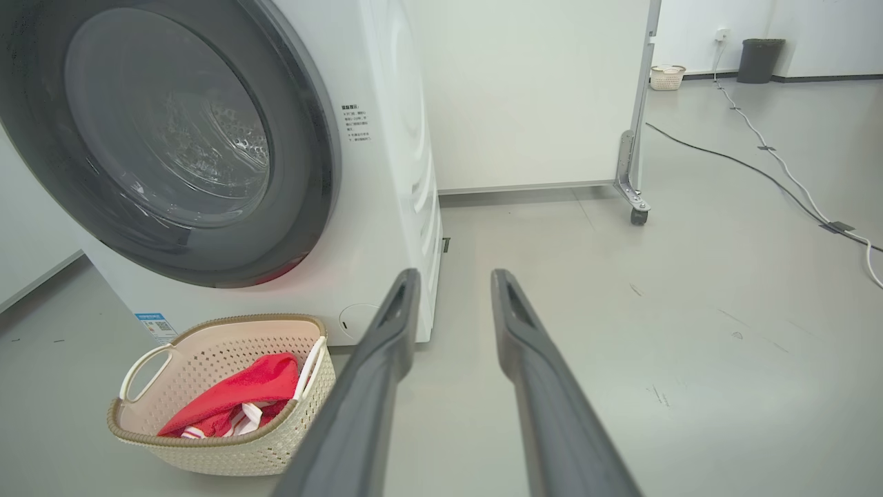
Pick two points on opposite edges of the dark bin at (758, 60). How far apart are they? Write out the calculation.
True size ≈ 20.8 cm
Opposite edges: (741, 57), (775, 63)
Size in pixels = √((775 - 741)² + (63 - 57)²) = 35 px
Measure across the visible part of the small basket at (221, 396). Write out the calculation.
True size ≈ 24.0 cm
Opposite edges: (221, 319), (221, 474)
Size in pixels = 474 - 319 = 155 px
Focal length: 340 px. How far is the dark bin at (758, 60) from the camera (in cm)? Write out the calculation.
Distance from the camera = focal length · true size / size in pixels = 340 · 20.8 / 35 = 202.1 cm
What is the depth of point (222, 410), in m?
0.473
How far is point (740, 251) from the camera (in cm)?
74.7
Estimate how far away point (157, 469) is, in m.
0.501
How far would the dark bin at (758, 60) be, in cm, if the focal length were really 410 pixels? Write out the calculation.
Distance from the camera = focal length · true size / size in pixels = 410 · 20.8 / 35 = 243.7 cm
